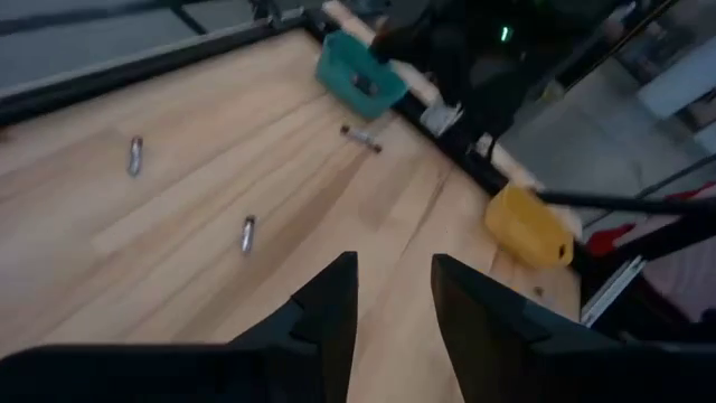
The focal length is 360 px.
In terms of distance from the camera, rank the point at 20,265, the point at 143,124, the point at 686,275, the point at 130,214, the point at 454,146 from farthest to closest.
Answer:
1. the point at 686,275
2. the point at 454,146
3. the point at 143,124
4. the point at 130,214
5. the point at 20,265

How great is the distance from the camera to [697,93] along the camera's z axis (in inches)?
139.15

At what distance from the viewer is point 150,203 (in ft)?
1.20

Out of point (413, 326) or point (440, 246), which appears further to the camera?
point (440, 246)

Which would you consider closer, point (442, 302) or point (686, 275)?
point (442, 302)

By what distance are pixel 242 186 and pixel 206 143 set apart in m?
0.07

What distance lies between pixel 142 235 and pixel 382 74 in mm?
479

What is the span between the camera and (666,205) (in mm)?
580

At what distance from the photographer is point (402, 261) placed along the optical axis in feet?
1.62

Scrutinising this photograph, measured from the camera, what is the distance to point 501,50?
0.35 metres

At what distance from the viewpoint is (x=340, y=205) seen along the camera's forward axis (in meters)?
0.49

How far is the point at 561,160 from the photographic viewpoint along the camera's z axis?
3031 mm

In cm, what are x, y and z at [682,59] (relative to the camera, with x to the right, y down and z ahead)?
(319.0, -143.9, 354.8)

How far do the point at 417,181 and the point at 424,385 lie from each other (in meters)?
0.31

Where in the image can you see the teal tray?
(358,76)

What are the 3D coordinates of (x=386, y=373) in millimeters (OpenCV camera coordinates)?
(28, 184, 395)

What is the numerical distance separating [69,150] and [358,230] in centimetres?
32.4

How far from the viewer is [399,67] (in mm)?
796
